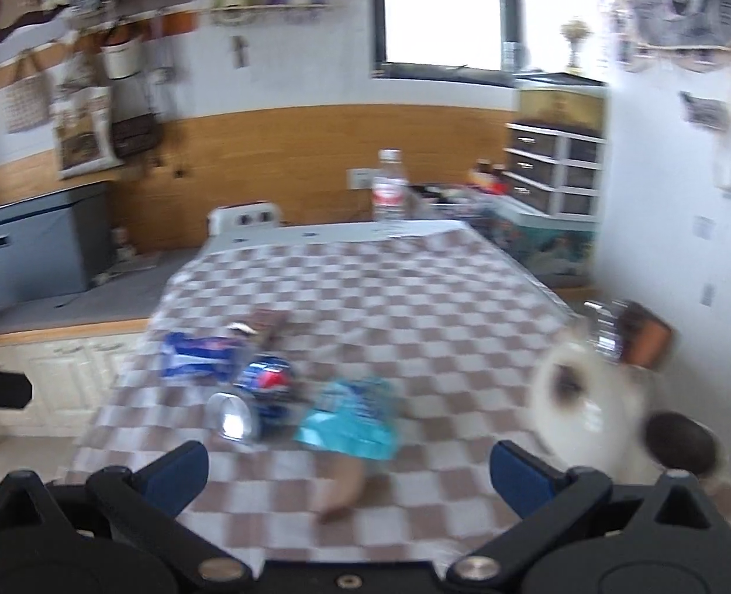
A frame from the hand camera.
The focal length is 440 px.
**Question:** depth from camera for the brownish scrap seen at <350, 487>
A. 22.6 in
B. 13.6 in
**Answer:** B

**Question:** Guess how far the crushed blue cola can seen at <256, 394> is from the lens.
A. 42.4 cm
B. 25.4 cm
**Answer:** A

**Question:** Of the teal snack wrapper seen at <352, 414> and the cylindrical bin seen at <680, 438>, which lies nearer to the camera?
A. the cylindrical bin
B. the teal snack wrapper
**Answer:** A

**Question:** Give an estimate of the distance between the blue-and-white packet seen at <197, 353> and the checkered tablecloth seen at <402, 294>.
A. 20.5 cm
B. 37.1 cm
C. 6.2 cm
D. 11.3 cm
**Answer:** B

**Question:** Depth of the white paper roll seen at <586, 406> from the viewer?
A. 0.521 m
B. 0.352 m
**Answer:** B

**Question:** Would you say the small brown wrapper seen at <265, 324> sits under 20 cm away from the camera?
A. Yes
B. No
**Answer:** B

